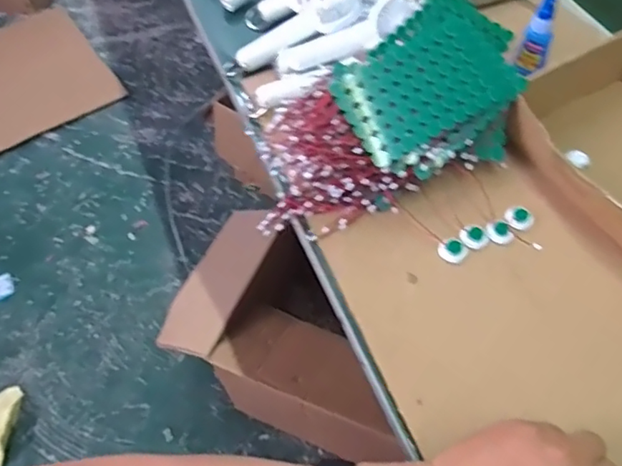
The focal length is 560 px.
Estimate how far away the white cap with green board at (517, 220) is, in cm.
51.2
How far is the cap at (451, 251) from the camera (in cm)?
49.2
